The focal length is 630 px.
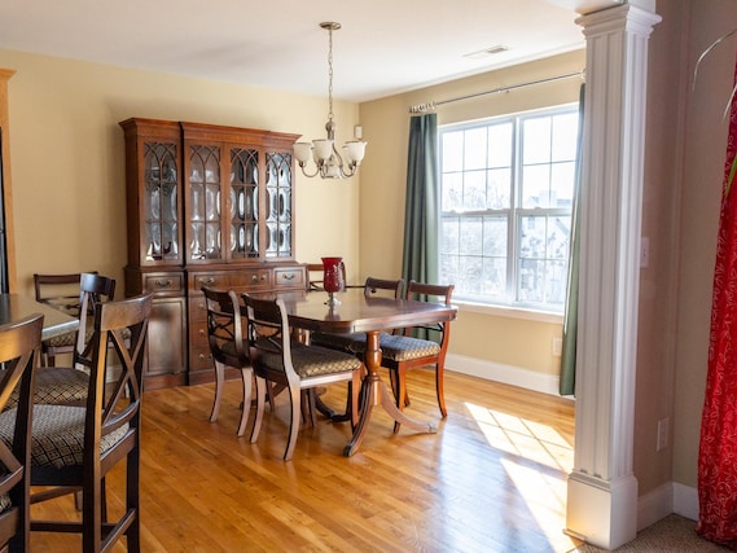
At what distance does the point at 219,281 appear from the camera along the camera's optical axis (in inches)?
200

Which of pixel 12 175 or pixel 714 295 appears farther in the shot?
pixel 12 175

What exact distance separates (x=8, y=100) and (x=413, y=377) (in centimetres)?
369

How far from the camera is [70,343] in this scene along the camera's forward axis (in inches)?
164

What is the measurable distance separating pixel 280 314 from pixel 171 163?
2.26m

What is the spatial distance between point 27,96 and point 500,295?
390 cm

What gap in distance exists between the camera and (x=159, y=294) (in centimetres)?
485

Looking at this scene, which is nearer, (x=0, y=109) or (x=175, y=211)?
(x=0, y=109)

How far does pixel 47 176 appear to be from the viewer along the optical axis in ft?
15.6

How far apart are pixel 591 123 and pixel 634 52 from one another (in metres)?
0.29

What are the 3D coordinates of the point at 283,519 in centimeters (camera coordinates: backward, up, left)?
(-272, -104, 37)

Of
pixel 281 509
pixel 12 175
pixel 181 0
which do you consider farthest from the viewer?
pixel 12 175

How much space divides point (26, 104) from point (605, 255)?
4234 millimetres

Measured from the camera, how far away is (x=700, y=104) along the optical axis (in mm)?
2628

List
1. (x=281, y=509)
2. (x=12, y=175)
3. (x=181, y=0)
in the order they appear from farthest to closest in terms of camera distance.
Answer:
(x=12, y=175) > (x=181, y=0) > (x=281, y=509)

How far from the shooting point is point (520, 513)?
9.14 feet

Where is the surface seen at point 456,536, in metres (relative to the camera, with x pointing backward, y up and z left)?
(-2.56, -1.05, -0.36)

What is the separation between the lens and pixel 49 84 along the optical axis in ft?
15.5

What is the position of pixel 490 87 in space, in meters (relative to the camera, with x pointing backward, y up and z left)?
(-5.14, 1.53, -0.99)

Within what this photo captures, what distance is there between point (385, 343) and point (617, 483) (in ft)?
5.77

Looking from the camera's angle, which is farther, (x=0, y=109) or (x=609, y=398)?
(x=0, y=109)

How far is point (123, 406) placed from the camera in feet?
14.2

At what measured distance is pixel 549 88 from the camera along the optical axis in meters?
4.68
